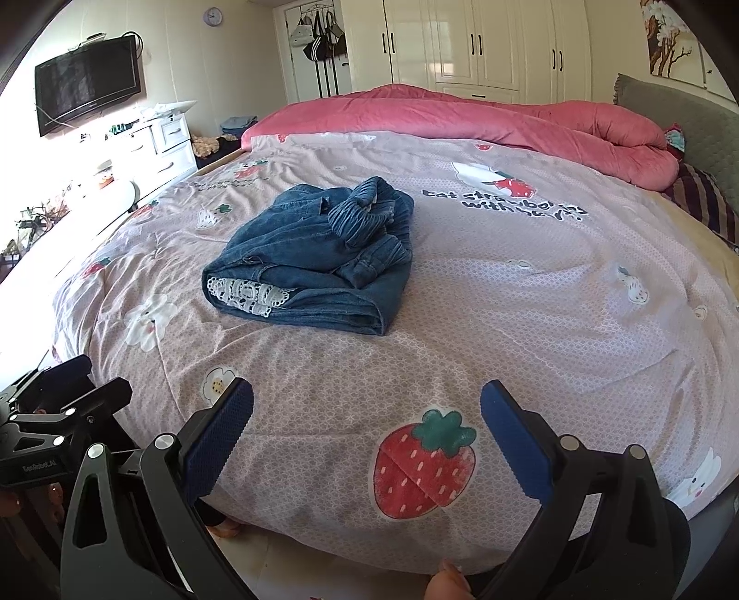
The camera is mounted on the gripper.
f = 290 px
Q: Give me the depth of pixel x=312, y=80. Answer in cm.
A: 256 cm.
Q: Work out how far pixel x=312, y=129 is from the camera's viewpoint. Answer in cm.
A: 74 cm.
Q: Give me the range from the camera to pixel x=578, y=139. Answer in cm.
A: 53 cm.
Q: Camera-to-pixel x=456, y=139 range (cm)?
A: 64 cm.
